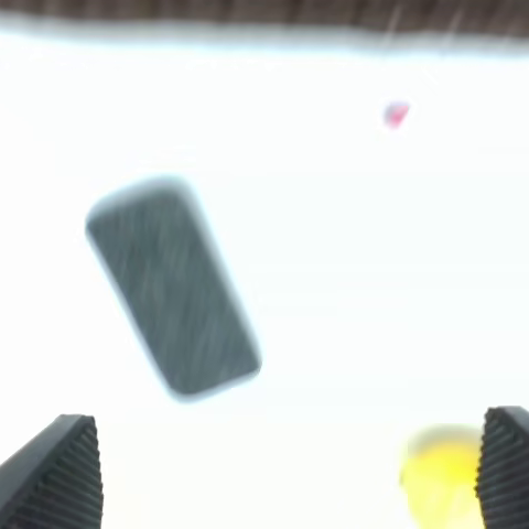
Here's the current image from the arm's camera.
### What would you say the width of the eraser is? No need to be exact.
46 millimetres

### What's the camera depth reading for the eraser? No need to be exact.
309 millimetres

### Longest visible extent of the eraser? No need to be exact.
103 millimetres

